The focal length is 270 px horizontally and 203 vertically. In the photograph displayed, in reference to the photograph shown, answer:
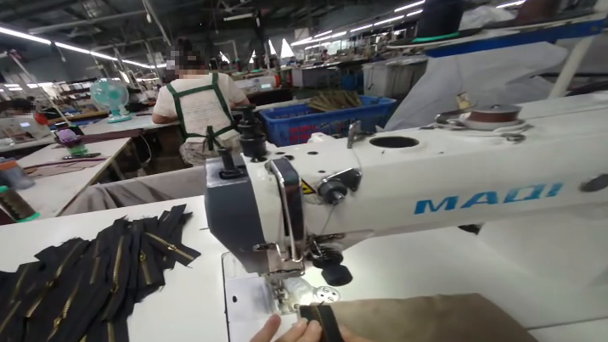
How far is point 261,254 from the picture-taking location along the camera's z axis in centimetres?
19.8

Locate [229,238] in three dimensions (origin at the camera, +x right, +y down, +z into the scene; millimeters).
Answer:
(-51, 64, 177)

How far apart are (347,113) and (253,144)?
1.476m

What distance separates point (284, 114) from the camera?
1.824 metres

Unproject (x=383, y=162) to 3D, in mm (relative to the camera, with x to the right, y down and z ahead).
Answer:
(48, -6, 190)

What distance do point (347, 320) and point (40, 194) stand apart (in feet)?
3.407

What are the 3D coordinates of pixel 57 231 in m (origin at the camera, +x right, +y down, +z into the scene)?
(-0.473, 0.152, 0.406)

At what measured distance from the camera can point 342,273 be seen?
19.2 cm

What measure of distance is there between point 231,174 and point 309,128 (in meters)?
1.405

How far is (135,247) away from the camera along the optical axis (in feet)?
1.104

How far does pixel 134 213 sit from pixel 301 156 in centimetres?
43.9

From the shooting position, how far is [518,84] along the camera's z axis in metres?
0.903

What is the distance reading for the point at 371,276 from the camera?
332mm

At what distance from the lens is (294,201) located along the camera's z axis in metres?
0.142

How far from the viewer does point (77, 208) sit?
622mm

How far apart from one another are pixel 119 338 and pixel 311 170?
31.0 cm

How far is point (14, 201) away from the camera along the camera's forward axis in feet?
1.729
